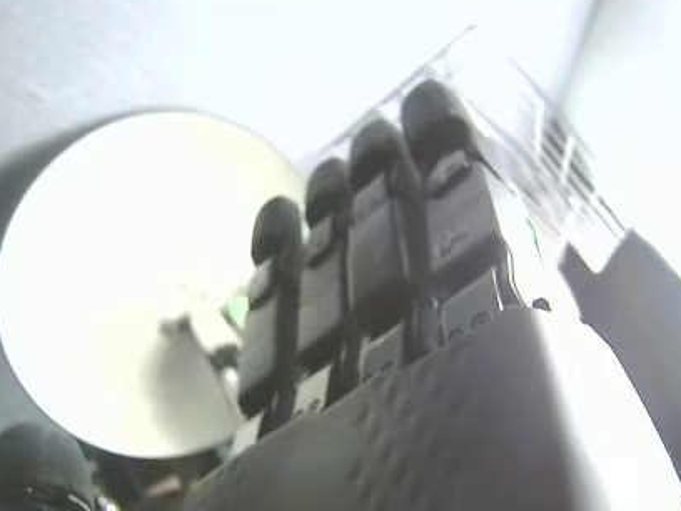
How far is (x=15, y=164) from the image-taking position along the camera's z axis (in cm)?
24.4

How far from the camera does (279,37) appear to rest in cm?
28.4

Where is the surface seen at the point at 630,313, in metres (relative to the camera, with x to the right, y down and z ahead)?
(0.351, 0.072, 0.691)

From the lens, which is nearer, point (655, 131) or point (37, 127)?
point (37, 127)

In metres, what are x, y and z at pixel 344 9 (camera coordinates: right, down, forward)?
(0.001, -0.124, 0.299)

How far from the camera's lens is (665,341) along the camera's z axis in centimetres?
66.3

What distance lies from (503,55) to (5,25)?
351 mm

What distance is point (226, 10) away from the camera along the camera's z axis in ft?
0.828

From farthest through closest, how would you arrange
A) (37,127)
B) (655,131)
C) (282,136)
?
(655,131) > (282,136) > (37,127)

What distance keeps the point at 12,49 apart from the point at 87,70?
32 millimetres

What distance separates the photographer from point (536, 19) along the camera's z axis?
433 mm

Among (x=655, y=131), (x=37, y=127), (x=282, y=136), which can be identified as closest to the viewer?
(x=37, y=127)

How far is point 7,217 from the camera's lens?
0.870 feet

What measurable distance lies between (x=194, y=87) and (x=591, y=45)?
37.7 centimetres

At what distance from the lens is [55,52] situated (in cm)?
21.6

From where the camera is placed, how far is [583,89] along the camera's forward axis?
1.797 ft

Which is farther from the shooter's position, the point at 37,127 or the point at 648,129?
the point at 648,129

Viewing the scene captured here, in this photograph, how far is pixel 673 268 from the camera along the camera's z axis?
634mm

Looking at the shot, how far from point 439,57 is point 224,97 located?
0.166 metres

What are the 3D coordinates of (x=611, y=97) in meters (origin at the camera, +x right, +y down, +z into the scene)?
(0.242, -0.139, 0.531)

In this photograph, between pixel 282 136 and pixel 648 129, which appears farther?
pixel 648 129

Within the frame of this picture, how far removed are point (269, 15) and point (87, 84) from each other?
9.0cm

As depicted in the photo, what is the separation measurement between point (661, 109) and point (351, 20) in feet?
1.066
